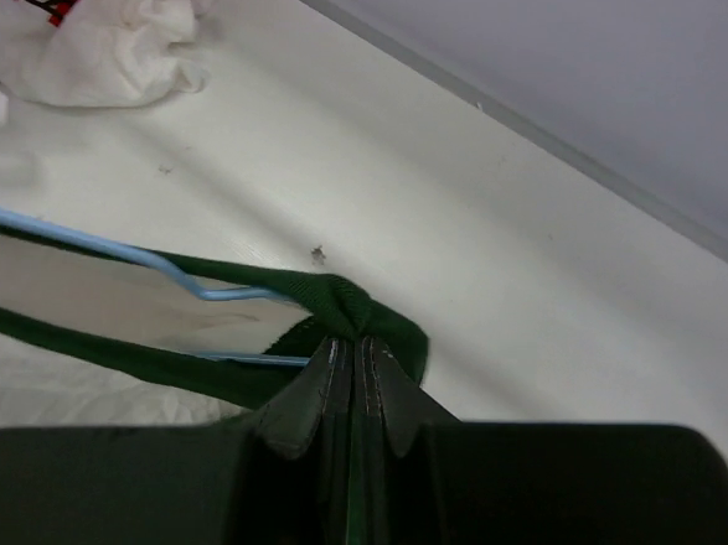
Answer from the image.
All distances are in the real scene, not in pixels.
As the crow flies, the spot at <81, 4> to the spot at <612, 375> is 69.7 cm.
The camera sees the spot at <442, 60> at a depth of 59.6 cm.
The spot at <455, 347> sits 46.8 cm from the camera.
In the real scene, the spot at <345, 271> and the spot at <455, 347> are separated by 13.1 cm, point to point.
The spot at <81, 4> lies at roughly 55.1 cm from the camera.
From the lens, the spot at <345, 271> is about 49.2 cm away.
